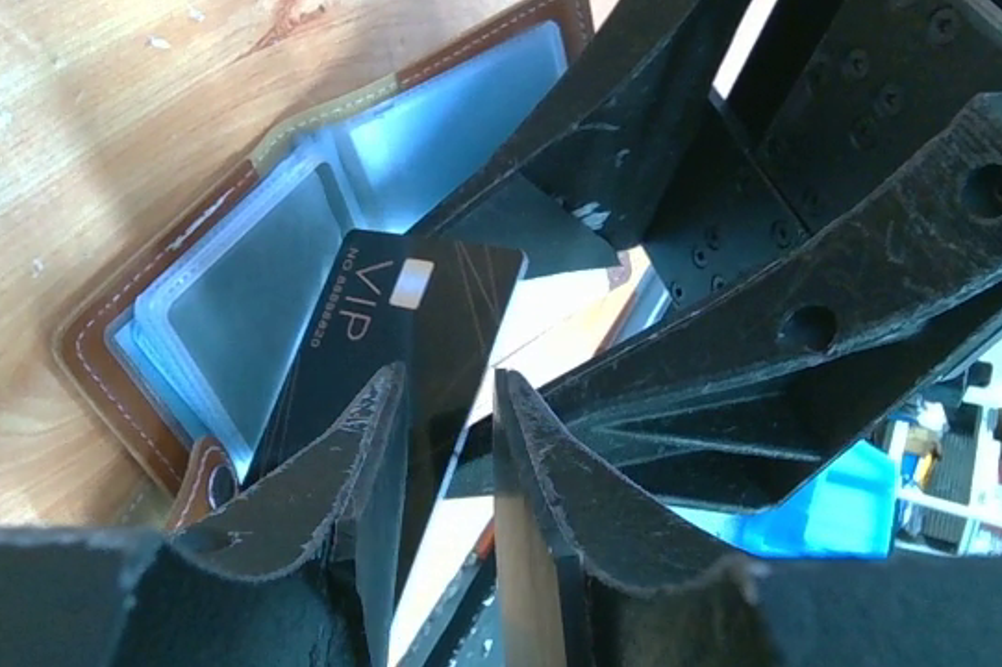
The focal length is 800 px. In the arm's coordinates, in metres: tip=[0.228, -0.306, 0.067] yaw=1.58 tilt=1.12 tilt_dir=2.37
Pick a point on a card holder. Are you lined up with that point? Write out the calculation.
Card holder: pixel (178, 338)
Going straight down, the gripper lands at: (449, 383)
Gap right in the picture ~ -0.022 m
Gap up in the picture ~ 0.005 m
Picture right, in the arm's axes = (cos(yaw), sin(yaw)) = (cos(1.58), sin(1.58)) = (-0.009, 1.000)
Picture up, in the arm's axes = (-sin(yaw), cos(yaw)) = (-1.000, -0.009)
Move = gap right * picture right + gap up * picture up = -0.022 * (-0.009, 1.000) + 0.005 * (-1.000, -0.009) = (-0.005, -0.022) m
New position = tip + move = (0.228, -0.306) + (-0.005, -0.022) = (0.223, -0.328) m
Distance to move = sqrt((-0.005)**2 + (-0.022)**2) = 0.023 m
Lined up (within 0.02 m)? 0.023 >= 0.02, so no
